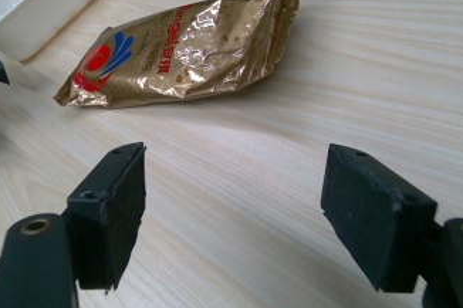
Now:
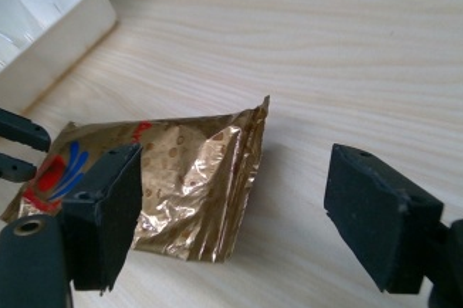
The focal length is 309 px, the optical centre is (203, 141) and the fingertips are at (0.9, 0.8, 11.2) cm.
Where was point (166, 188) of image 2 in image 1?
[212, 47]
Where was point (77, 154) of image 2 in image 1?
[122, 40]
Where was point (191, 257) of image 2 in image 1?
[238, 88]
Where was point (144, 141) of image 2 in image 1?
[188, 16]
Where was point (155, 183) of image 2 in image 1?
[201, 47]
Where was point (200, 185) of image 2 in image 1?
[244, 37]
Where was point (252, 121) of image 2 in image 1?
out of view
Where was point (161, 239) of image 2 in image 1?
[209, 83]
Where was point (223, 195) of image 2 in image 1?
[267, 34]
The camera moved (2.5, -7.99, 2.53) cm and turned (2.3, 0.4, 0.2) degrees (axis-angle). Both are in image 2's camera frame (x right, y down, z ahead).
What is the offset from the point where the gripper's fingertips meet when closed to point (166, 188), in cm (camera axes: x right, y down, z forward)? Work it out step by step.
In image 1: (212, 47)
Lens distortion: small
With the camera's turn undone = (212, 47) rotated by (-2.3, -0.4, -0.2) degrees = (209, 60)
Disparity in y = 60 − 188 = -128 px
Pixels from centre = 60 − 141 = -81 px
Depth = (focal length × move down − pixels from centre × move ahead) ÷ disparity = (309 × (-7.99) − (-81) × 2.53) ÷ (-128) = (-2468.91 − (-204.93)) ÷ (-128) = -2263.98 ÷ (-128) = 17.7 cm
Right of the camera = (x − centre x) × depth ÷ focal length = (166 − 203) × 17.7 ÷ 309 = -2.1 cm
Down from the camera = (y − centre y) × depth ÷ focal length = (188 − 141) × 17.7 ÷ 309 = 2.7 cm
Offset = (right, down, depth) − fingertips = (-2.1, 2.7, 17.7) − (0.9, 0.8, 11.2) = (-3.0, 1.9, 6.5) cm
Would the fingertips close on that exact spot? no
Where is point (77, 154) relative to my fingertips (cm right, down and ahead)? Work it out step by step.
In image 1: (122, 40)
Lens distortion: small
With the camera's turn undone = (122, 40) rotated by (-2.3, -0.4, -0.2) degrees = (120, 54)
Disparity in y = 54 − 154 = -100 px
Pixels from centre = 54 − 141 = -87 px
Depth = (focal length × move down − pixels from centre × move ahead) ÷ disparity = (309 × (-7.99) − (-87) × 2.53) ÷ (-100) = (-2468.91 − (-220.11)) ÷ (-100) = -2248.8 ÷ (-100) = 22.5 cm
Right of the camera = (x − centre x) × depth ÷ focal length = (77 − 203) × 22.5 ÷ 309 = -9.2 cm
Down from the camera = (y − centre y) × depth ÷ focal length = (154 − 141) × 22.5 ÷ 309 = 0.9 cm
Offset = (right, down, depth) − fingertips = (-9.2, 0.9, 22.5) − (0.9, 0.8, 11.2) = (-10.1, 0.1, 11.3) cm
Would the fingertips close on that exact spot? no
